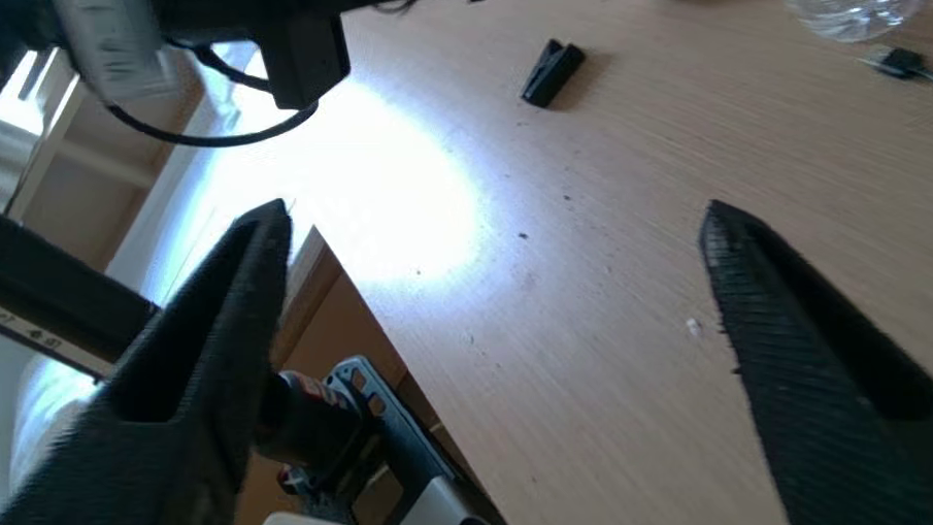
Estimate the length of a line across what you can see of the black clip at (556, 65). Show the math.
Physical size ≈ 5.6 cm
Edge pixels: (531, 103), (571, 43)
Size in pixels = sqrt((571 - 531)^2 + (103 - 43)^2) = 72 px
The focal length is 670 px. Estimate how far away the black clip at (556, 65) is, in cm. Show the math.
Depth = focal length * physical size / size in pixels = 670 * 5.6 / 72 = 52.1 cm
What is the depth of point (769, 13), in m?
0.42
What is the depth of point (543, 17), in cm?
58.9
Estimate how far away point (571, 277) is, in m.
0.46
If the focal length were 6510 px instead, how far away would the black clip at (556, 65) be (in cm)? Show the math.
Depth = focal length * physical size / size in pixels = 6510 * 5.6 / 72 = 506.3 cm
